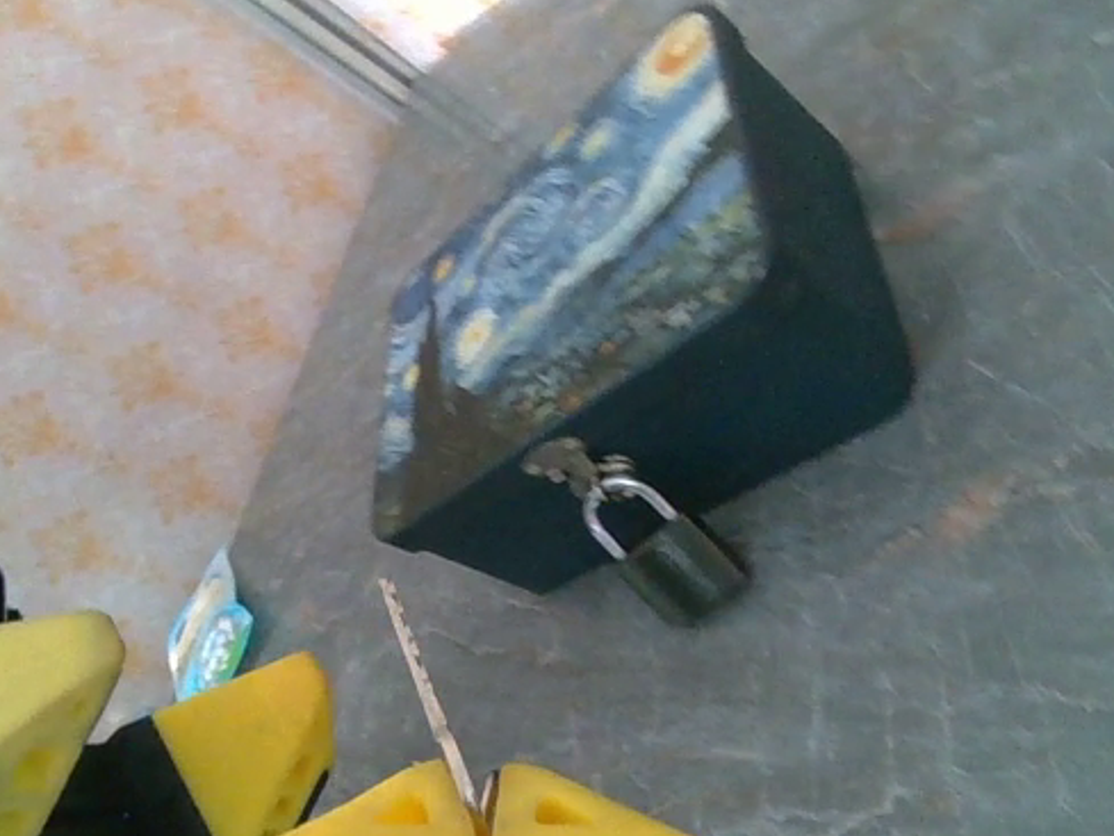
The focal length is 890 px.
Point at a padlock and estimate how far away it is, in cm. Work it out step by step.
Pixel: (677, 568)
Opposite edges: (594, 485), (718, 609)
Apparent size = sqrt((718 - 594)^2 + (609 - 485)^2) = 175 px
Actual size ≈ 5.4 cm
Depth = focal length * actual size / apparent size = 890 * 5.4 / 175 = 27.5 cm
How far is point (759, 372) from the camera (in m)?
0.236
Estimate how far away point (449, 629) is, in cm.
39.3
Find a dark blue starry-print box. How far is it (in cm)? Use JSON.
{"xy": [668, 299], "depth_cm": 23.3}
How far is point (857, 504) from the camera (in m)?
0.253
